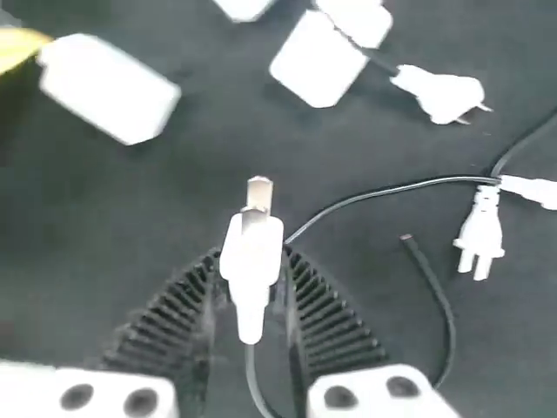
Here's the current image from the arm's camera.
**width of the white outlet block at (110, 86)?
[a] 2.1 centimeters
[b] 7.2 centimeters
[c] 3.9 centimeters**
[c] 3.9 centimeters

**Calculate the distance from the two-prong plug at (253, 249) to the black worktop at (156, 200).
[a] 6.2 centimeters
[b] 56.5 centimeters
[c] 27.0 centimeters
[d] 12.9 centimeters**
[d] 12.9 centimeters

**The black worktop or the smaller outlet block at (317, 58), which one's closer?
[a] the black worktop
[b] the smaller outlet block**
[b] the smaller outlet block

